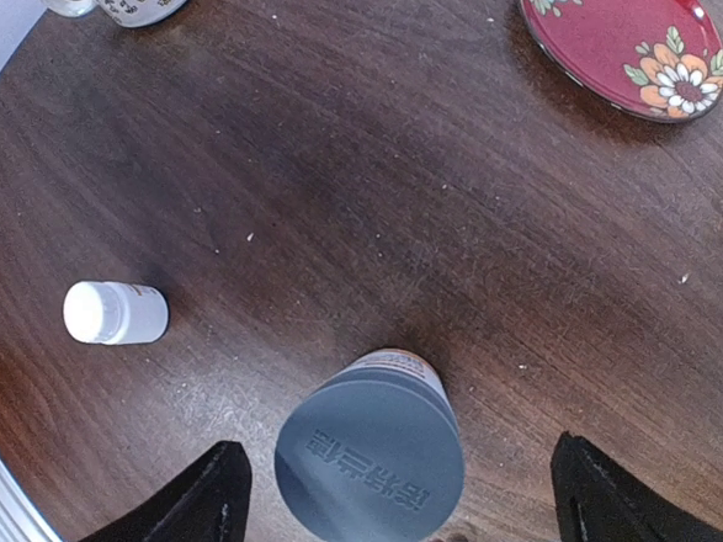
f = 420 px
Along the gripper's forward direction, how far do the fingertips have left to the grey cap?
0.5 centimeters
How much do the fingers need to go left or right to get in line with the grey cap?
Left 0.8 centimeters
